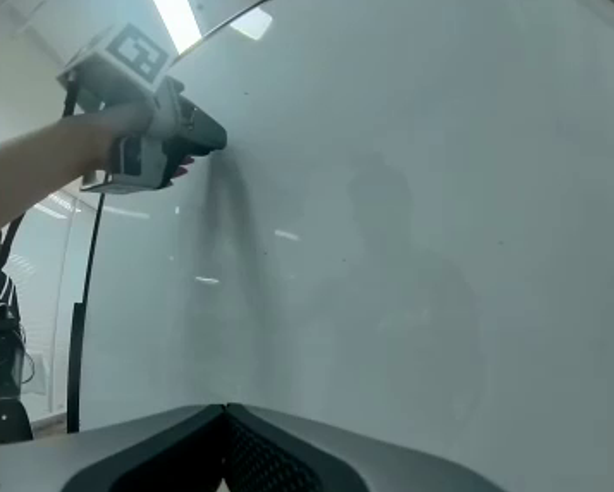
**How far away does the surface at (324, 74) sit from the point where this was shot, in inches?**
11.9 in.

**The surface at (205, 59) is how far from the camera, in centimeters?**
43.4 cm.

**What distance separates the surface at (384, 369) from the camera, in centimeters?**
19.6 cm.

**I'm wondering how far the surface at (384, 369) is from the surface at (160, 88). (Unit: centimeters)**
30.9 cm.

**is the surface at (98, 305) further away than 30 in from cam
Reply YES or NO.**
NO.

